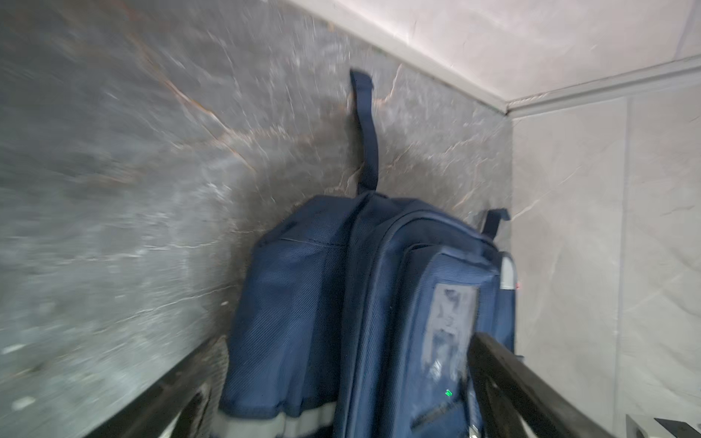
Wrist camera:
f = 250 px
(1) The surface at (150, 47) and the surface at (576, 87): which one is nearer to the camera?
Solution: the surface at (150, 47)
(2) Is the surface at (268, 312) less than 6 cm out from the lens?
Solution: no
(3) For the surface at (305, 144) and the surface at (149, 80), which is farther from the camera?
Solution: the surface at (305, 144)
